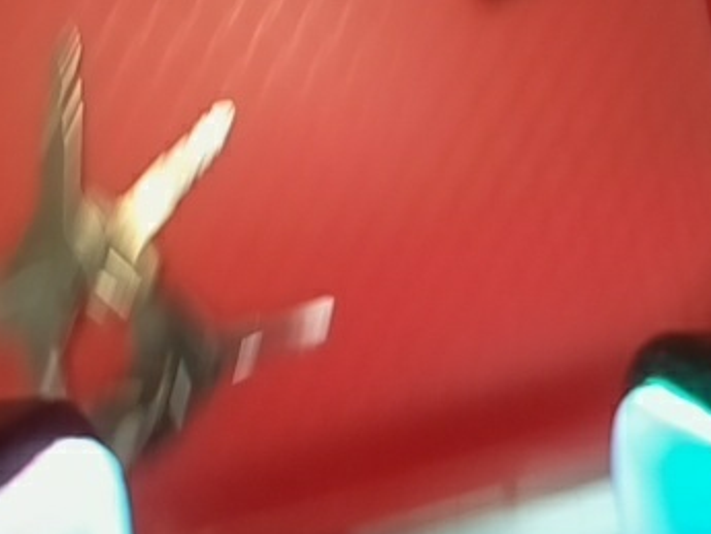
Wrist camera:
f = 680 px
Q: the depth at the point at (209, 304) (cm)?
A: Roughly 19.1 cm.
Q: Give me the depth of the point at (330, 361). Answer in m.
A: Roughly 0.197 m.
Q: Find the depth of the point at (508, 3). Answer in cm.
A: Roughly 18.8 cm.
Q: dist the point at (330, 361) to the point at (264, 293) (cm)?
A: Roughly 2.7 cm.
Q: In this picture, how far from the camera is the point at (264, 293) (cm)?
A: Roughly 19.2 cm.
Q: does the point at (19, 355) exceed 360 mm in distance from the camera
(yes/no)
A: No.
